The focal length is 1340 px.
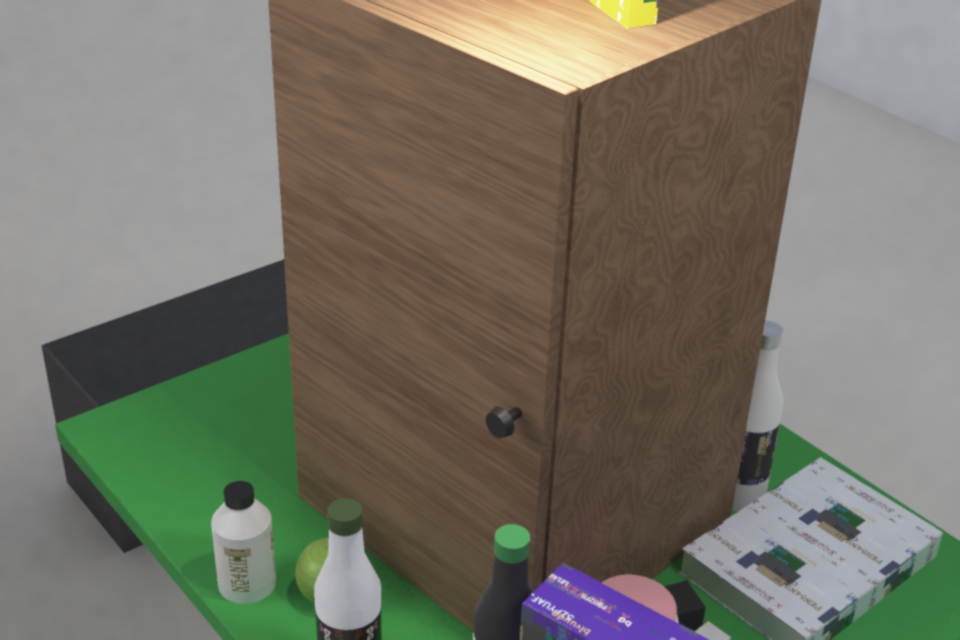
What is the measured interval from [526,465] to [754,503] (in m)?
0.403

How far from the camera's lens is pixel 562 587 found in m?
1.130

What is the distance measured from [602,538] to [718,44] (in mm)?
492

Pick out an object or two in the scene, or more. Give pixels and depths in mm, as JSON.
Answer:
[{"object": "book", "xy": [810, 555], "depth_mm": 1415}]

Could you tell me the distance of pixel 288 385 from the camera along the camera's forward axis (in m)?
1.696

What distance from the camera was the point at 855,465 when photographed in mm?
3026

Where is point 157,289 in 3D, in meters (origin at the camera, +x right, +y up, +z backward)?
(-0.851, 0.081, -3.549)

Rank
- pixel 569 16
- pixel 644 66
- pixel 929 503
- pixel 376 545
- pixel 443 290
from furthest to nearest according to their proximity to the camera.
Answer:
pixel 929 503
pixel 376 545
pixel 443 290
pixel 569 16
pixel 644 66

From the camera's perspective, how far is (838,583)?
1.382 meters

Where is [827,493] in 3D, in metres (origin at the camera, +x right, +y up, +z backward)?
(0.387, -0.193, -1.498)

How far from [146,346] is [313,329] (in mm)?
1435

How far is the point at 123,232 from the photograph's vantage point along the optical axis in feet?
12.434

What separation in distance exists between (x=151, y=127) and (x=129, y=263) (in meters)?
0.846

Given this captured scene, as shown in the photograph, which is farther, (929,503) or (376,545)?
(929,503)

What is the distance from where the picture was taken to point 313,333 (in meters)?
1.357

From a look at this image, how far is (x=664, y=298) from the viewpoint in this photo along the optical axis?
1195mm

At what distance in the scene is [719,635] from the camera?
4.353 ft

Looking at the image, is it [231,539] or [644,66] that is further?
[231,539]
